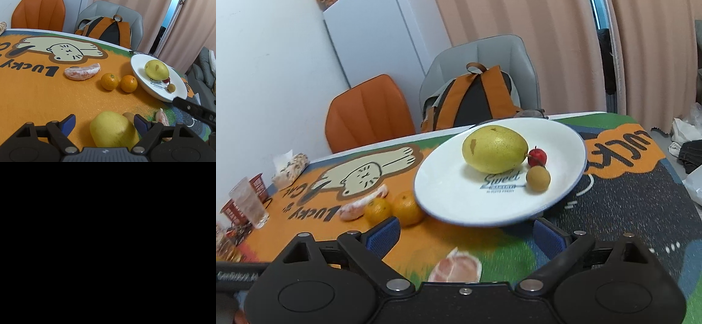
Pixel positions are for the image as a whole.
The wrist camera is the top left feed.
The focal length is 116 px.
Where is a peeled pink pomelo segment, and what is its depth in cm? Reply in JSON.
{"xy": [82, 73], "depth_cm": 24.6}
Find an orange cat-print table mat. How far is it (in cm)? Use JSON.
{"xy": [28, 96], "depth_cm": 19.0}
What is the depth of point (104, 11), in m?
0.694
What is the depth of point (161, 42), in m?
1.402
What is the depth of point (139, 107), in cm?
25.2
